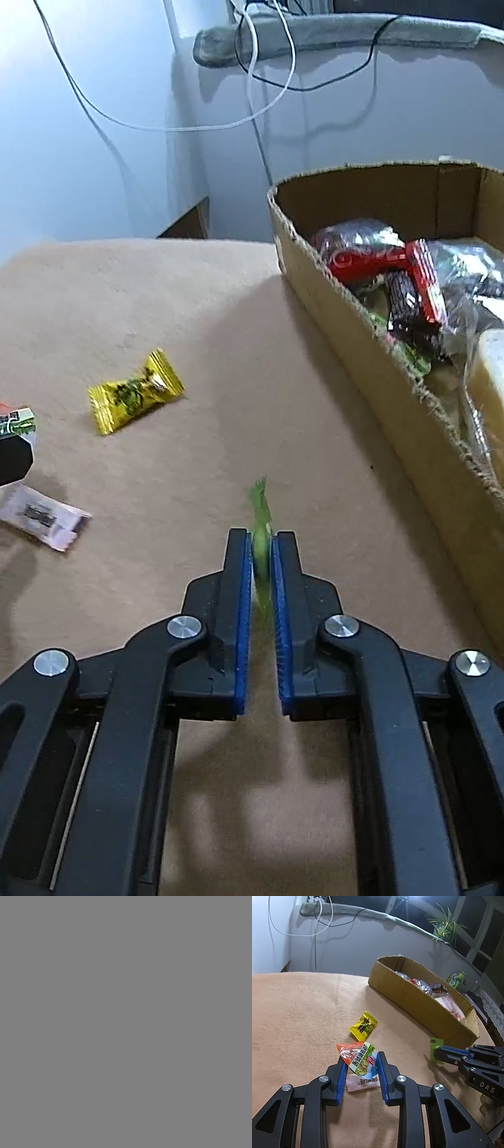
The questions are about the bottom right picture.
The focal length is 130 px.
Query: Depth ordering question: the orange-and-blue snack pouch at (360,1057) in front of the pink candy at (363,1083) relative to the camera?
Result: yes
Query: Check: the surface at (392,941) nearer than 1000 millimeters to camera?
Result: yes
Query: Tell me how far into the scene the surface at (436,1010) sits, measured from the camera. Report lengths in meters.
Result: 0.199 meters
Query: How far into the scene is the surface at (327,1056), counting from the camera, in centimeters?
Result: 13.7 centimeters
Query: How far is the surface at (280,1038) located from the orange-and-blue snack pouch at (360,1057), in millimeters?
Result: 114 millimeters
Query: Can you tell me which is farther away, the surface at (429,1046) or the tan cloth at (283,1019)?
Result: the surface at (429,1046)
